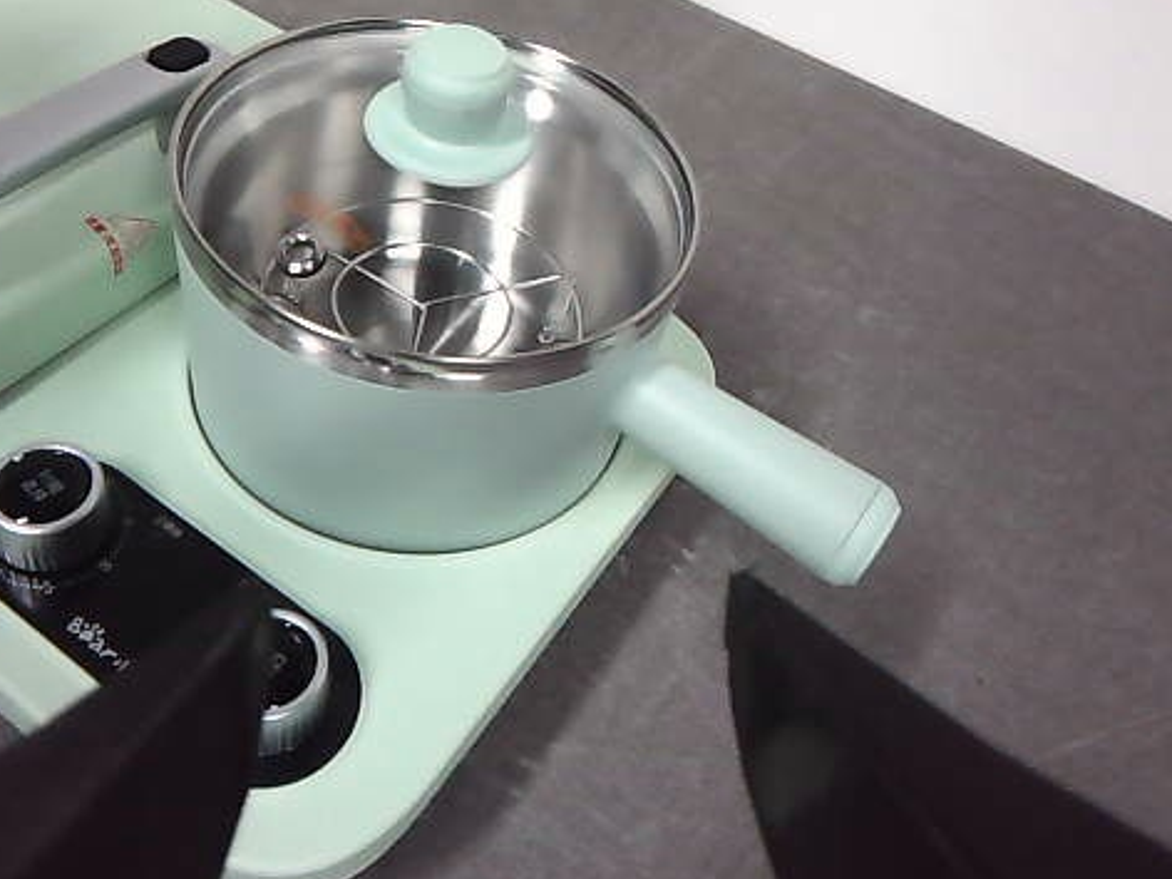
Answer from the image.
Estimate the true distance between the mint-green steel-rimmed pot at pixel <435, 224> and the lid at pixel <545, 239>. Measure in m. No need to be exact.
Approximately 0.04 m.
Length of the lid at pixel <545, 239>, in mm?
Around 152 mm, longest side.
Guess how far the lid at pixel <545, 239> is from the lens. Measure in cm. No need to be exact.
38 cm or so.
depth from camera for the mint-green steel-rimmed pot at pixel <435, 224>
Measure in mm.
387 mm.
